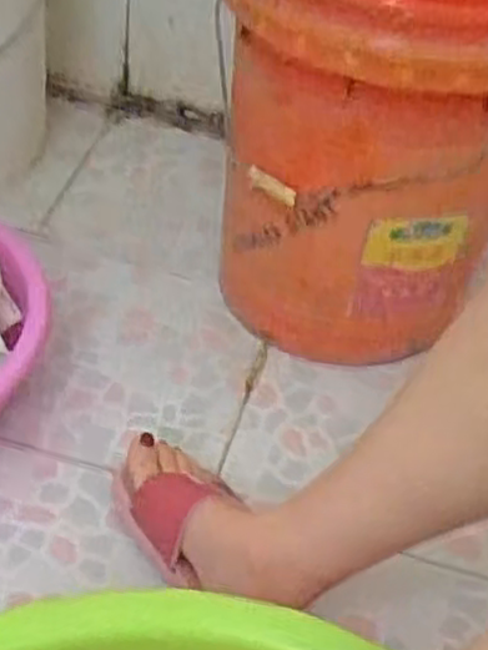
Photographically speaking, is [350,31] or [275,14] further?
[275,14]

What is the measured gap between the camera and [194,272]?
993mm

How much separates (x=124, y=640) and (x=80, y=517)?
10.92 inches

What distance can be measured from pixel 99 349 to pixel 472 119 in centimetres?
39.1

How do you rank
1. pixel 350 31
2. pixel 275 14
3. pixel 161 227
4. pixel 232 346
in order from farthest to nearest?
pixel 161 227 → pixel 232 346 → pixel 275 14 → pixel 350 31

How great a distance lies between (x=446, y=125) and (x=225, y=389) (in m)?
0.316

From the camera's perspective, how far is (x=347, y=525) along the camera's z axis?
22.90 inches

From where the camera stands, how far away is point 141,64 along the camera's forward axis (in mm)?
1155

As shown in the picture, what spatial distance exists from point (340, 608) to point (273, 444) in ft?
0.573

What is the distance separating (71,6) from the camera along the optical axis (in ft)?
3.553

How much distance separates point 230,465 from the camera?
2.729 feet

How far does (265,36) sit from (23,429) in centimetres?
39.3

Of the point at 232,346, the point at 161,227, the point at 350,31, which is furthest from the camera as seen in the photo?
the point at 161,227

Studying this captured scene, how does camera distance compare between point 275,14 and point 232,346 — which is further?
point 232,346

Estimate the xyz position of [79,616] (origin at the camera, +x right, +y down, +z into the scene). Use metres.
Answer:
(-0.093, 0.165, 0.487)

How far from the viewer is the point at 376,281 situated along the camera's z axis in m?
0.866

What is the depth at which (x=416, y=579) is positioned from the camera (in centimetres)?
76.6

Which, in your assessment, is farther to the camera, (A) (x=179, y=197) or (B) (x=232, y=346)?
(A) (x=179, y=197)

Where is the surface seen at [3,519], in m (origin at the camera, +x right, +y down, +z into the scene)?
(-0.206, 0.165, 0.745)

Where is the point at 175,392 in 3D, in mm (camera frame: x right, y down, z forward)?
(-68, 67, 884)

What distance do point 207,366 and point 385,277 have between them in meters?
0.190

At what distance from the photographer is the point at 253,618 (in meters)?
0.506

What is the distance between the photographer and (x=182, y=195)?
3.571 ft
